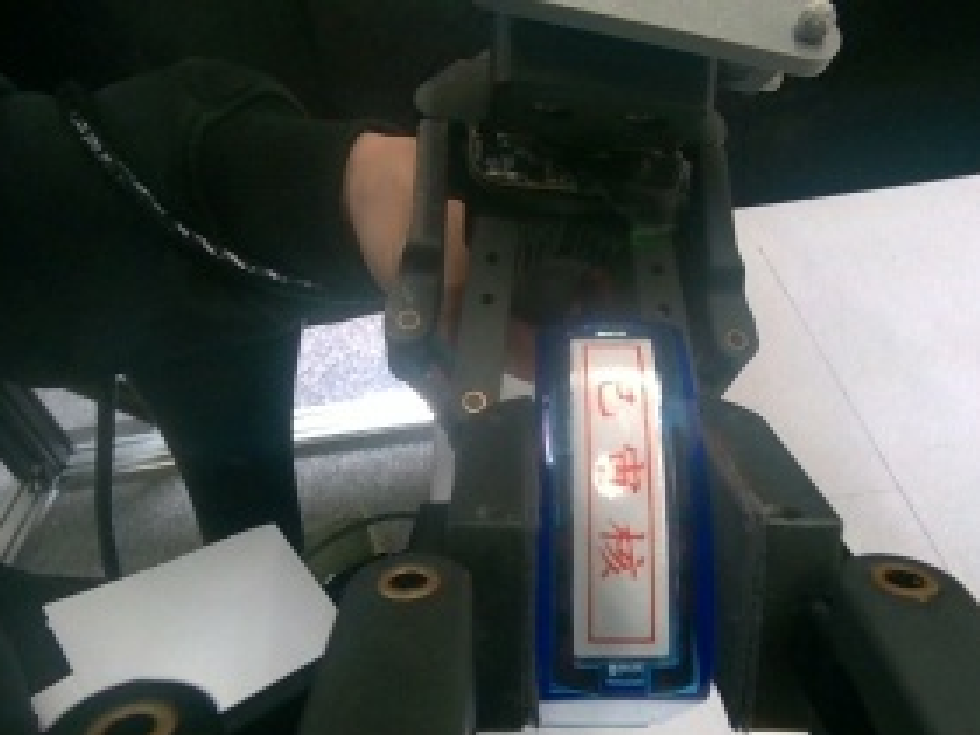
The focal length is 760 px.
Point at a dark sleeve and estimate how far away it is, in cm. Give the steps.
Location: (127, 232)
Edges: (124, 82), (124, 369)
Span in pixels = 369 - 82 = 287 px
Actual span: about 10.9 cm
Distance from the camera = focal length * actual span / span in pixels = 760 * 10.9 / 287 = 28.9 cm
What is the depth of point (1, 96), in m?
0.274
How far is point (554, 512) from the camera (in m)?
0.088
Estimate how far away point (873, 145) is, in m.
1.073
